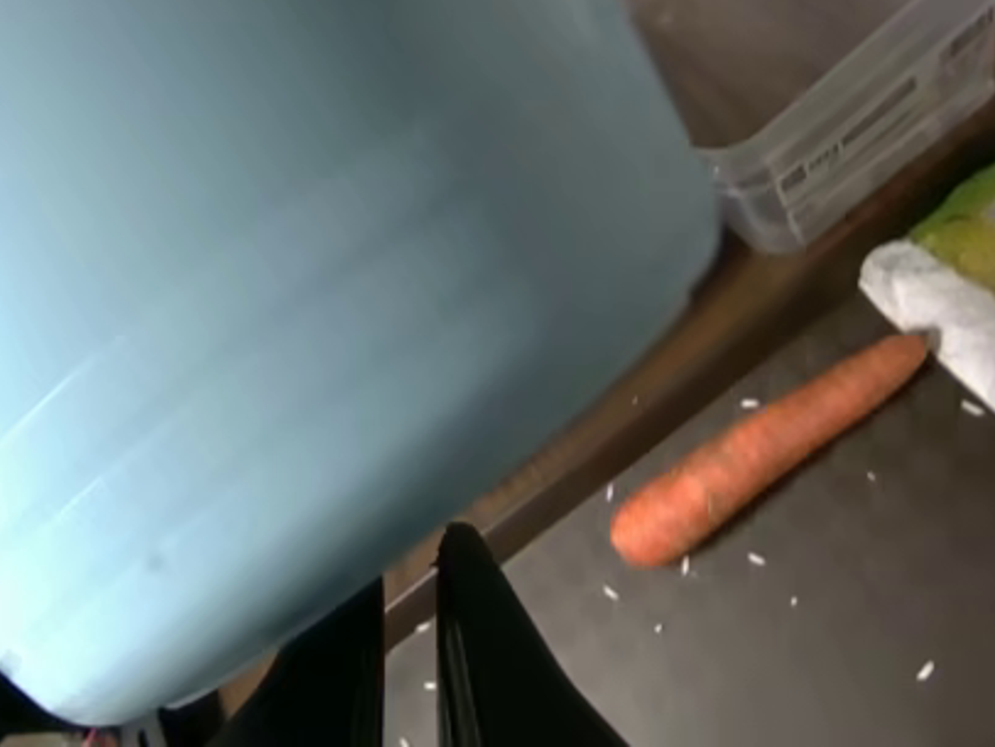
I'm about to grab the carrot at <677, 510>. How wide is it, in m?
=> 0.024 m
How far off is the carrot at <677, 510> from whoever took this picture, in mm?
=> 294 mm
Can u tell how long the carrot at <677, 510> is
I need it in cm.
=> 13.4 cm
